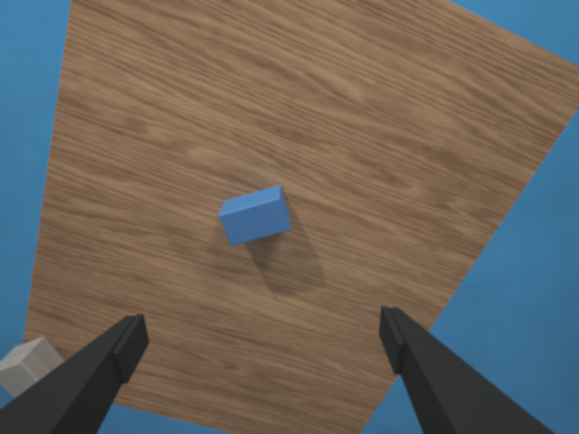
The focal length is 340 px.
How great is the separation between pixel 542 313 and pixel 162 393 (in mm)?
346

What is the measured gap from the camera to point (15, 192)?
24.2 cm

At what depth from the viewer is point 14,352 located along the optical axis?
28.1 centimetres

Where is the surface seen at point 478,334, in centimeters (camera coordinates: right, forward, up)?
(16.6, 29.8, -10.3)

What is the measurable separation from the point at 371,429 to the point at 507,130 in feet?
0.986

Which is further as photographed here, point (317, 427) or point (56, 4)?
point (317, 427)

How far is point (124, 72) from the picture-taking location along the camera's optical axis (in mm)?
215

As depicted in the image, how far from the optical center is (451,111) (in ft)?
0.747

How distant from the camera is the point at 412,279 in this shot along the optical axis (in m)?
0.276

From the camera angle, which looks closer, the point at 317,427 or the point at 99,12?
the point at 99,12

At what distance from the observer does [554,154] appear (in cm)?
24.0

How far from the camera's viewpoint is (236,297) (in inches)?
10.96

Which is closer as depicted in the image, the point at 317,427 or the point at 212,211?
the point at 212,211

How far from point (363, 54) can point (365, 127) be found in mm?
45

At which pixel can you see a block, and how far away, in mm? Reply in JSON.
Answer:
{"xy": [255, 215], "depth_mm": 220}

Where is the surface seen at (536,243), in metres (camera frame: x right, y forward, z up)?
(0.194, 0.266, -0.021)

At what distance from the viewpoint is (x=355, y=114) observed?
0.227 meters

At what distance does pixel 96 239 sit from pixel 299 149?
6.59 inches
